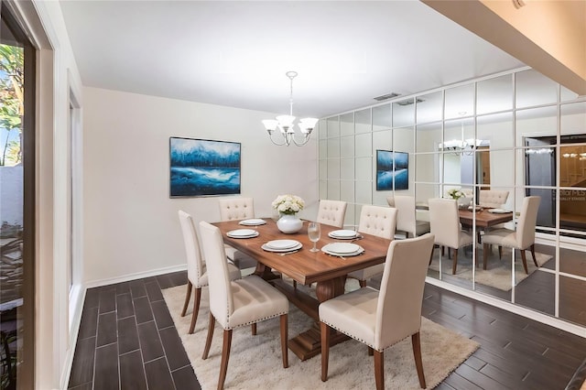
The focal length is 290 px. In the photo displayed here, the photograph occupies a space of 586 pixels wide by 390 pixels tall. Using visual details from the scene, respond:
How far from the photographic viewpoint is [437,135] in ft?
11.4

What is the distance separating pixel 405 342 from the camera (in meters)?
2.29

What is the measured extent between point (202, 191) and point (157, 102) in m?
1.33

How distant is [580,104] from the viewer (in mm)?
2461

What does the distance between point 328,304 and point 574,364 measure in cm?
178

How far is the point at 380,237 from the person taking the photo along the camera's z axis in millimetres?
2607

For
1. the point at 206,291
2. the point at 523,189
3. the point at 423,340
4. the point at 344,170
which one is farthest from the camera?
the point at 344,170

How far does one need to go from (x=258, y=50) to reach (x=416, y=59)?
1413mm

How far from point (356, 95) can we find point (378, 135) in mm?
941

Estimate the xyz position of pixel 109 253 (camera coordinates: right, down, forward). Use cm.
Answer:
(-227, 72, 358)

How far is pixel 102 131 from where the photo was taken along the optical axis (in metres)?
3.50

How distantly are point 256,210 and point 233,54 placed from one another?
266cm

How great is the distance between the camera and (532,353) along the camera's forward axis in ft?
7.00

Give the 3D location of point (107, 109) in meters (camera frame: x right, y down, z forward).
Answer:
(-2.26, -1.04, 3.53)

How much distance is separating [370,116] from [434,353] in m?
3.50

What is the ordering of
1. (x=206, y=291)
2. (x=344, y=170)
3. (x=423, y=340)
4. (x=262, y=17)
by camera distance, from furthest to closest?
(x=344, y=170) → (x=206, y=291) → (x=423, y=340) → (x=262, y=17)

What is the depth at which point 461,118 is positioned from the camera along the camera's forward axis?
3.20 m

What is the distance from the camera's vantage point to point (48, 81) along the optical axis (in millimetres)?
1642

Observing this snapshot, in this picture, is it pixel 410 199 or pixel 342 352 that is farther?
pixel 410 199

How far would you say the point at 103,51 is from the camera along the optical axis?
250 centimetres

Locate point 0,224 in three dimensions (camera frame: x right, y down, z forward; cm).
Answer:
(-123, 12, 122)

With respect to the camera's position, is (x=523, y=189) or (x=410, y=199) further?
(x=410, y=199)
